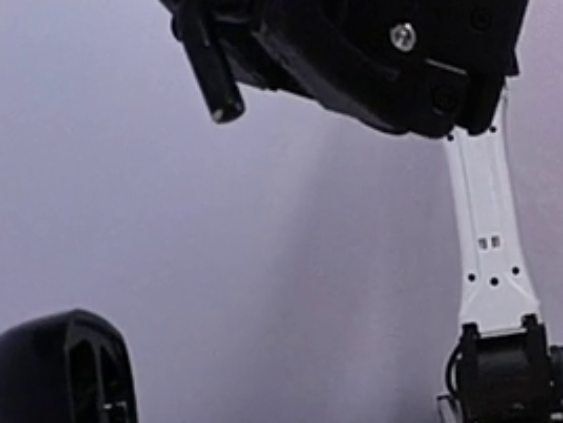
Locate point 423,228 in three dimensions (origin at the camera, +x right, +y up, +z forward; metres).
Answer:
(0.150, -0.018, 0.777)

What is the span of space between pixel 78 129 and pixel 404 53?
0.657 meters

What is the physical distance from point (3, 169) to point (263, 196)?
296mm

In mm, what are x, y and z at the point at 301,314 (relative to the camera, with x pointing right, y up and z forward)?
(22, -111, 799)

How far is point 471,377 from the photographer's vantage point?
0.538m

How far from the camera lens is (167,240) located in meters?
0.797

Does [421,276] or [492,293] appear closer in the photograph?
[492,293]

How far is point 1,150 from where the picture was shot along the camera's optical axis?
2.606 ft

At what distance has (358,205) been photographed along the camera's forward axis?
77.9 centimetres

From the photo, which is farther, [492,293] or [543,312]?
[543,312]

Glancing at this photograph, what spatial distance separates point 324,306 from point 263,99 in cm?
22.8

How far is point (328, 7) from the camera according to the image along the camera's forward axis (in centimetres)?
15.0

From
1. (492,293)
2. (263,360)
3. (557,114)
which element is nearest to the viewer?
(492,293)

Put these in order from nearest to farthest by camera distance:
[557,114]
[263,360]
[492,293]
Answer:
1. [492,293]
2. [557,114]
3. [263,360]

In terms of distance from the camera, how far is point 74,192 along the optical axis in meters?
0.796

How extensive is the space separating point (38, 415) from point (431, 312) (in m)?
0.750

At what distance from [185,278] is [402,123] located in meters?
0.632

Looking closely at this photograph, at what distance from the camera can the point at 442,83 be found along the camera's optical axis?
18.9cm

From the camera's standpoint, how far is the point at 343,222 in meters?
0.782

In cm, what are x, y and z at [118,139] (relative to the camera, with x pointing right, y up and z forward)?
(-17.5, 7.7, 78.5)

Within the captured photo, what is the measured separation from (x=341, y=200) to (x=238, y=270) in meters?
0.133

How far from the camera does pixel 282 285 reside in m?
0.795
